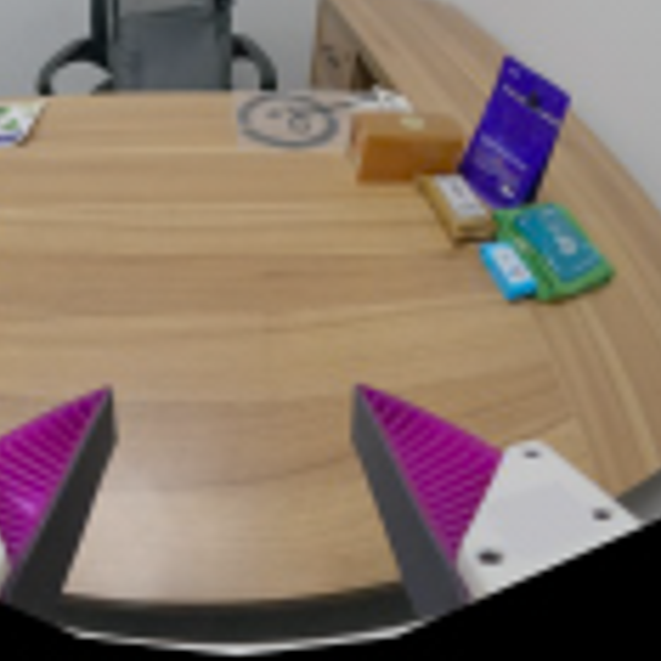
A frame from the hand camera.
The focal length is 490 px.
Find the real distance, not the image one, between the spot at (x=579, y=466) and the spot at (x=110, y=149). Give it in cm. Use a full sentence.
As the crow flies, the spot at (x=579, y=466) to the spot at (x=110, y=149) is 71.5 centimetres.
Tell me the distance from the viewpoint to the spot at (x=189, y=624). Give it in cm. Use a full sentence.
Looking through the camera, the spot at (x=189, y=624) is about 96.2 centimetres away.
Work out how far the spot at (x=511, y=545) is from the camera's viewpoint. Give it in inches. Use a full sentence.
Relative to the camera, the spot at (x=511, y=545) sits at a depth of 3.3 inches.
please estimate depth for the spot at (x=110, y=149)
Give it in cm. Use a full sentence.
The range from the camera to the spot at (x=110, y=149) is 61.0 centimetres.
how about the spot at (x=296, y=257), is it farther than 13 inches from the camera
yes
